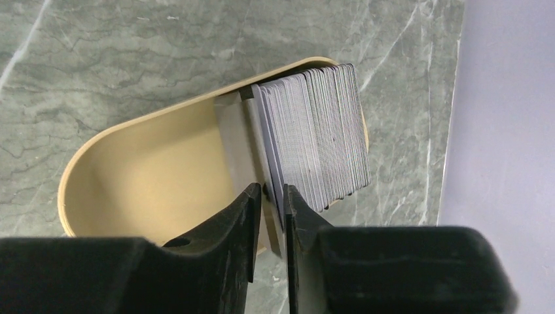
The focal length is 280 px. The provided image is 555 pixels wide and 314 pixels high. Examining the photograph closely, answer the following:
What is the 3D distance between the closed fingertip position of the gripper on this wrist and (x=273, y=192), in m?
0.010

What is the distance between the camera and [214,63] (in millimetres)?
194

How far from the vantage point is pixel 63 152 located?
0.508 ft

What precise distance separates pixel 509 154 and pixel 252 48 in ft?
1.135

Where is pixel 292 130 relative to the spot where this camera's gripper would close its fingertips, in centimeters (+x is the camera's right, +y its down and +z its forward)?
(1.1, -3.3, 1.0)

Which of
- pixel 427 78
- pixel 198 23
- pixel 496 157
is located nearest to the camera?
pixel 198 23

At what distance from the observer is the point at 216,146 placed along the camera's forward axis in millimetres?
199

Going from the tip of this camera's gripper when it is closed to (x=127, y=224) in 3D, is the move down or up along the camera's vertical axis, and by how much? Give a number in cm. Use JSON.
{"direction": "down", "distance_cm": 2.4}

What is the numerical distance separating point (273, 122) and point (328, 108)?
0.124ft

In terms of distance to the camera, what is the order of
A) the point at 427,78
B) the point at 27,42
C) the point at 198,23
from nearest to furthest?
the point at 27,42 → the point at 198,23 → the point at 427,78

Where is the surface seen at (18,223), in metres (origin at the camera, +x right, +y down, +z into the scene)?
(-0.139, 0.036, 0.148)

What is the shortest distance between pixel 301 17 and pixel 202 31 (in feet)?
0.274

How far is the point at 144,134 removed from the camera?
0.569ft

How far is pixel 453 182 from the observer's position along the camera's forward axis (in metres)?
0.398

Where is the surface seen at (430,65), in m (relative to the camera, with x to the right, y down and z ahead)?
(0.170, -0.103, 0.324)

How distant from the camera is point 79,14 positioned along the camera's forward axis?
15.2cm

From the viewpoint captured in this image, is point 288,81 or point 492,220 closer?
point 288,81

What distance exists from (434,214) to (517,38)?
0.240 m

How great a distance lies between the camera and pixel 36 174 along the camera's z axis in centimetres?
15.0

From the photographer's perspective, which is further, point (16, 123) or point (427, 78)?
point (427, 78)

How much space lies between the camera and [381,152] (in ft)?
0.965

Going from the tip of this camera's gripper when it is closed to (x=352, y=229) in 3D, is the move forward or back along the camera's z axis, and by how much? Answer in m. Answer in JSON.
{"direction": "back", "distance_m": 0.114}

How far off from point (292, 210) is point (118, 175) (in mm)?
122

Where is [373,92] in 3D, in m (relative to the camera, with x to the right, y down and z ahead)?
(0.089, -0.062, 0.279)

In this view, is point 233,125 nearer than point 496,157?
Yes

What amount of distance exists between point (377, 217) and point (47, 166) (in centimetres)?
28.0

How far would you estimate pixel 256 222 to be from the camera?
0.140 meters
